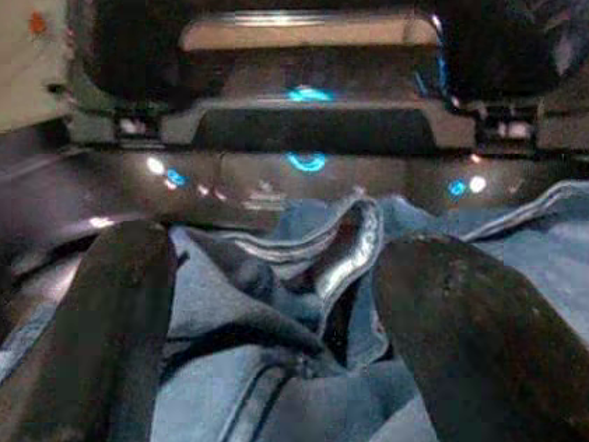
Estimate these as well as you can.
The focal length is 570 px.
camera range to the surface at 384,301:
10.3 cm
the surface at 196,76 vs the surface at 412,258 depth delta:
39.0 cm
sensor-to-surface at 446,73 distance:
45.9 cm
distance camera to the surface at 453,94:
46.2 cm
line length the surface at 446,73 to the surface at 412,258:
39.5 cm
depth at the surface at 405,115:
47.0 cm
